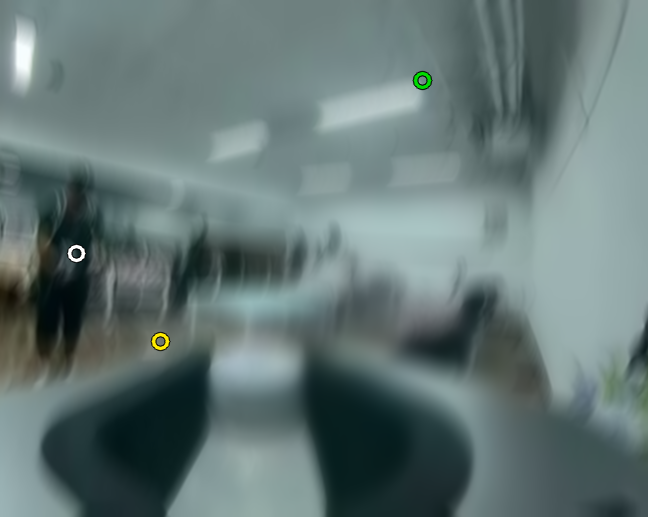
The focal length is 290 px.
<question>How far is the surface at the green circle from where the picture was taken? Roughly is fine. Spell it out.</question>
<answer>three hundred fifty centimetres</answer>
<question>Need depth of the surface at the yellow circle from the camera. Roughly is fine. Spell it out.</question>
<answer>three hundred five centimetres</answer>
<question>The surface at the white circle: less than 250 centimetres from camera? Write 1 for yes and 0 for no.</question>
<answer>1</answer>
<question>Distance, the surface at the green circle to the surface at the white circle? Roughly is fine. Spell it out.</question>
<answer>four hundred forty-three centimetres</answer>
